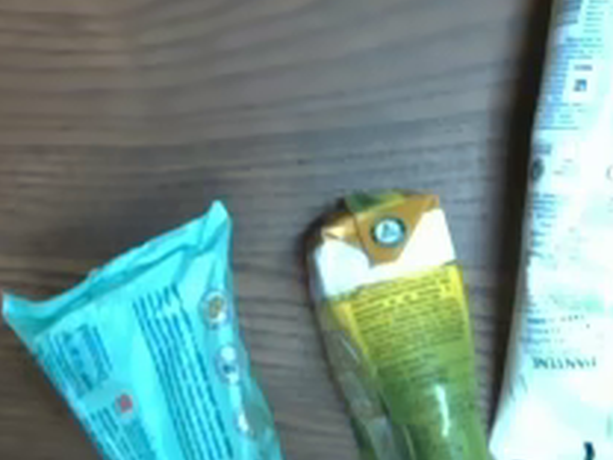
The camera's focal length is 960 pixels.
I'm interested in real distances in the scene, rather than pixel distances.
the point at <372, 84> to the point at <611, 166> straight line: 9.0 cm.
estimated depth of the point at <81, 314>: 30.9 cm.
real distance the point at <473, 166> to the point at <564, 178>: 4.8 cm.
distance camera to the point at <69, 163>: 34.7 cm.
